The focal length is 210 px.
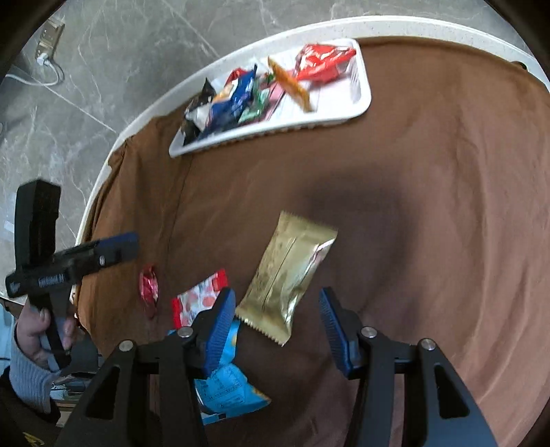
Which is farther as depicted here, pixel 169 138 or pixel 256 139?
pixel 169 138

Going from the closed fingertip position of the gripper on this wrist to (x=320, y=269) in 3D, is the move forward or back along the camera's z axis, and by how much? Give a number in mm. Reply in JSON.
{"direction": "forward", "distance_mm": 20}

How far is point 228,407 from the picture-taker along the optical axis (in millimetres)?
115

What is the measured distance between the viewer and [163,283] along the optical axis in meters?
0.225

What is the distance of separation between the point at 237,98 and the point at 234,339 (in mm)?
262

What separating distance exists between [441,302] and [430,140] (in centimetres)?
13.4

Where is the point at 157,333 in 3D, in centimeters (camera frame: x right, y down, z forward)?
(-14.1, 11.6, 20.3)

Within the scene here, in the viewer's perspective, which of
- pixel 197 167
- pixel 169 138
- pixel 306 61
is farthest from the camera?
pixel 169 138

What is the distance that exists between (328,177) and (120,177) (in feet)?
1.750

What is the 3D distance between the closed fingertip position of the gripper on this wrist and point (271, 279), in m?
0.023

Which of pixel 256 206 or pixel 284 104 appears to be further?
pixel 284 104

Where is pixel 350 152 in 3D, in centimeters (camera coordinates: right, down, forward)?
(6.7, -7.5, 16.6)

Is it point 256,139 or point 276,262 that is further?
point 256,139

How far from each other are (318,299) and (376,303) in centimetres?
4.2

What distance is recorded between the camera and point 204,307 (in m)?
0.166

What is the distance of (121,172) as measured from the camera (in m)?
0.425

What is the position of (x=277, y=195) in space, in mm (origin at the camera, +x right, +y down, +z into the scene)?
(3, -37, 186)

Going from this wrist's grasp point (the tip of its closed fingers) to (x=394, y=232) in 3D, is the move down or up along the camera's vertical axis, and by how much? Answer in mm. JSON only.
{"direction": "up", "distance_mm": 40}

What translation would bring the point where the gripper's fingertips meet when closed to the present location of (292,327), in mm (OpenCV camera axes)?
(11, 30, 14)

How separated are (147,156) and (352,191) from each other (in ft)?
1.379

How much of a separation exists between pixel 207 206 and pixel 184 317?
123 millimetres

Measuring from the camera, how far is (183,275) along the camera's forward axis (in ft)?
0.698

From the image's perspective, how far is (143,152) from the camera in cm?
38.5

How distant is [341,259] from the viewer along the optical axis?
0.475ft

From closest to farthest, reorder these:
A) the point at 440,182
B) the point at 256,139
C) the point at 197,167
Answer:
the point at 440,182 → the point at 256,139 → the point at 197,167

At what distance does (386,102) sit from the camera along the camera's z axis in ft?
0.528

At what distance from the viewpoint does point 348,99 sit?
18.4cm
